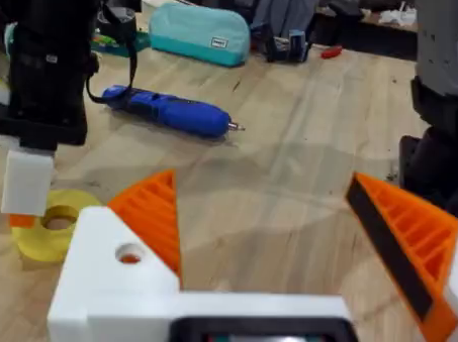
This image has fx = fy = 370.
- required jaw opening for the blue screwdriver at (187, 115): 44 mm
